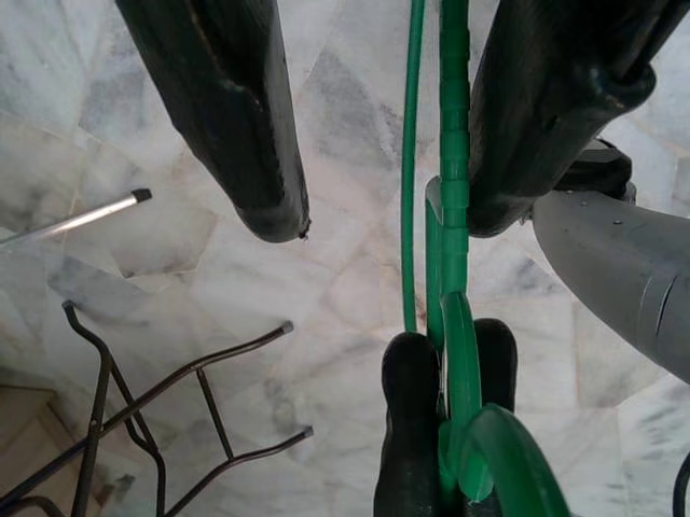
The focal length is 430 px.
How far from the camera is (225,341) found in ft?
3.506

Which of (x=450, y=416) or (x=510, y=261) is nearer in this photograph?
(x=450, y=416)

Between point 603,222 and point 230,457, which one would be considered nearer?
point 603,222

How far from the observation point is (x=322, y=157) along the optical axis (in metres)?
0.795

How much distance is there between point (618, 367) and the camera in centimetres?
95.5

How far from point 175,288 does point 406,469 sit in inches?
39.29

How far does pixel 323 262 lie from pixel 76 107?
1.851ft

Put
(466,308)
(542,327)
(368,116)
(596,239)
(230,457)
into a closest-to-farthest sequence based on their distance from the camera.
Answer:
(466,308) → (596,239) → (368,116) → (542,327) → (230,457)

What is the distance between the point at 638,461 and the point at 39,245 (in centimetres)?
157.6

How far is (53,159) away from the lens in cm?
88.0

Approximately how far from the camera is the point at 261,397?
1167 mm

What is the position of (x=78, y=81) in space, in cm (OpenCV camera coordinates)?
(-49.5, -33.6, 79.3)

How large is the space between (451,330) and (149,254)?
996mm

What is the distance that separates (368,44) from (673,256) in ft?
1.954

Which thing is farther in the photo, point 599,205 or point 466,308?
point 599,205

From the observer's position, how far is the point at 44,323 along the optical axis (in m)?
1.119

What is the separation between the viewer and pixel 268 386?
114.0 centimetres

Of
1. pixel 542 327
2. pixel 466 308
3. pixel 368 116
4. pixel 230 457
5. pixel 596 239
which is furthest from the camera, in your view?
pixel 230 457

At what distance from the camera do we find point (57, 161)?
0.880 m

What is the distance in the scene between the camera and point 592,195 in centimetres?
32.1

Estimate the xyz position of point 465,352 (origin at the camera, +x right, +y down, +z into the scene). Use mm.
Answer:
(21, 16, 74)

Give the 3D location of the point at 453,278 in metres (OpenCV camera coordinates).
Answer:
(0.022, 0.003, 0.086)

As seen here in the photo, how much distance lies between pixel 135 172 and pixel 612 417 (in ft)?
4.019
